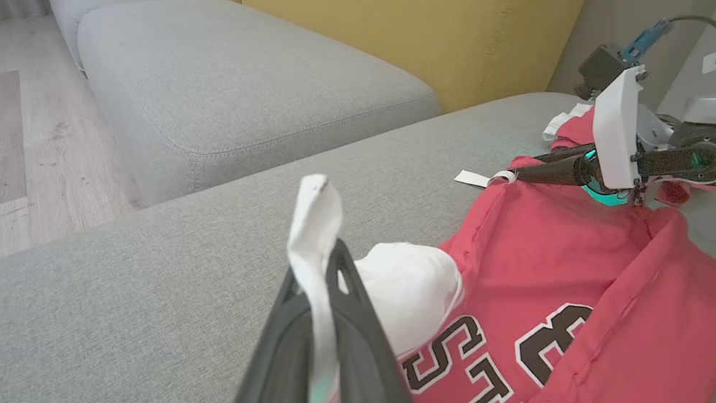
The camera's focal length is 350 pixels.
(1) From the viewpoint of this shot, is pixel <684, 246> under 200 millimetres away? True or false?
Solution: False.
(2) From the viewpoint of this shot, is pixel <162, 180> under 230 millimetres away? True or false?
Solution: False.
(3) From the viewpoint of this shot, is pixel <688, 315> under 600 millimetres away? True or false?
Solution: True.
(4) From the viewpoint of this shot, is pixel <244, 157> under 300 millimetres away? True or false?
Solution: False.
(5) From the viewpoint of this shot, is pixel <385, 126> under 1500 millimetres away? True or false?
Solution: True.
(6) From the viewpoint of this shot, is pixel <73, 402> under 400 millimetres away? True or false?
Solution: True.
